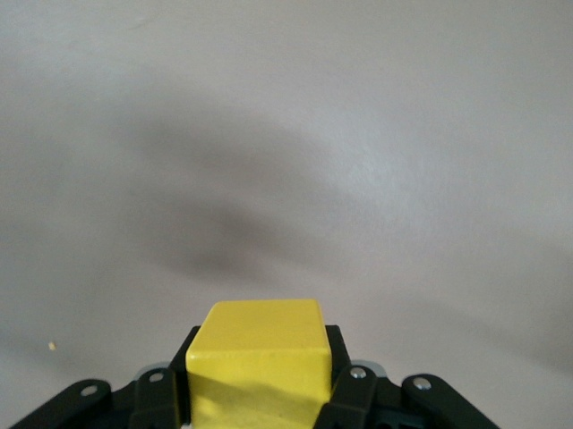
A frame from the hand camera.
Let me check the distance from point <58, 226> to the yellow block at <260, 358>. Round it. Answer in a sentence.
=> From point <58, 226> to the yellow block at <260, 358> it is 27 cm.
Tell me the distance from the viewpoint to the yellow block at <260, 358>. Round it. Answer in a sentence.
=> The yellow block at <260, 358> appears at a camera distance of 12 cm.
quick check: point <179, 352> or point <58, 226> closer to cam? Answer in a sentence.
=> Of point <179, 352> and point <58, 226>, the one in front from the camera's view is point <179, 352>.
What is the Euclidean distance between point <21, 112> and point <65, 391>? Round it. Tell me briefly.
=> Straight-line distance, point <21, 112> to point <65, 391>: 27 cm.
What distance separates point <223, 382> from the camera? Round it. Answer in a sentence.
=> The z-distance from the camera to point <223, 382> is 12 cm.
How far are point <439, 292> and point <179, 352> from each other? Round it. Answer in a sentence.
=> The Euclidean distance from point <439, 292> to point <179, 352> measures 25 cm.
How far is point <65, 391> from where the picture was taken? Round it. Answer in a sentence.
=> The depth of point <65, 391> is 11 cm.
